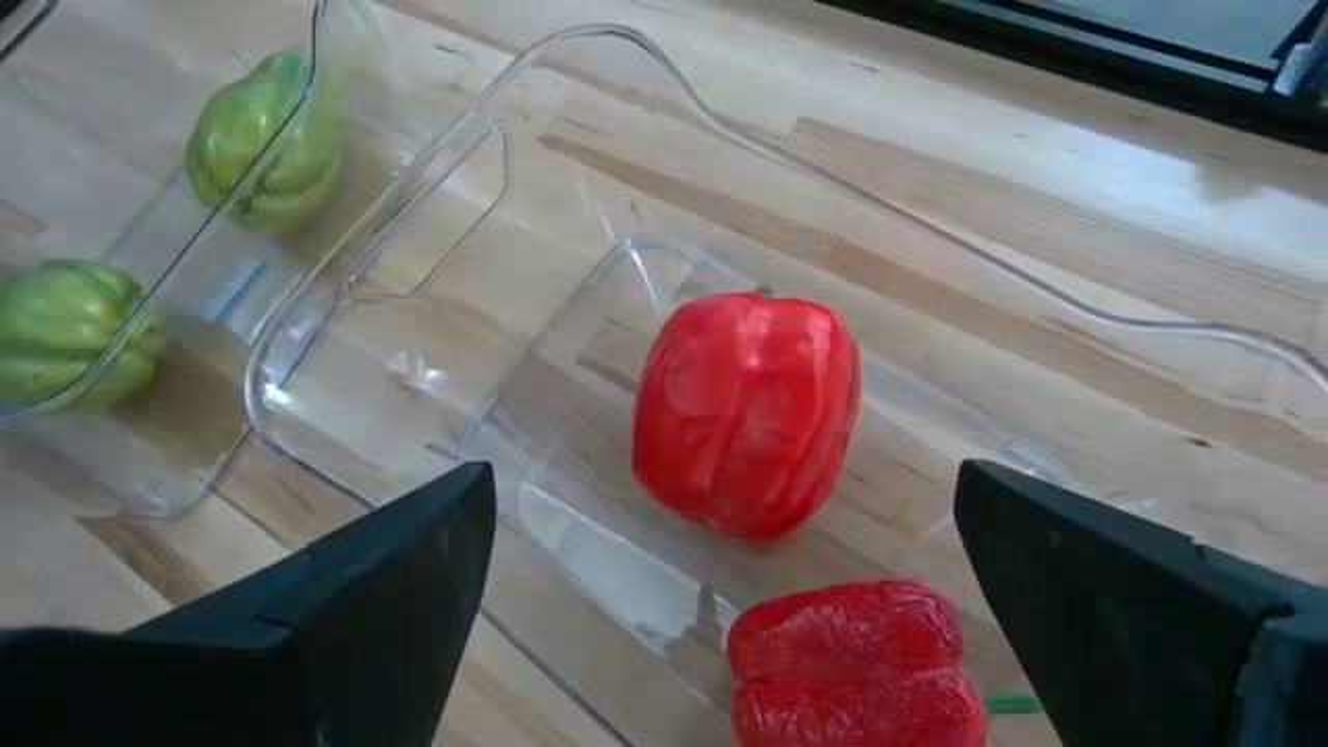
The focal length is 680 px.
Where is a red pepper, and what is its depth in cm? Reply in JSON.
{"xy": [750, 395], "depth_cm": 20.8}
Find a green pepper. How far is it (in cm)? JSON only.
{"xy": [283, 198], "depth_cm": 30.4}
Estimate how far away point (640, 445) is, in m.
0.217
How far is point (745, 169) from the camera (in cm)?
32.5
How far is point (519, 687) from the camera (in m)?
0.255
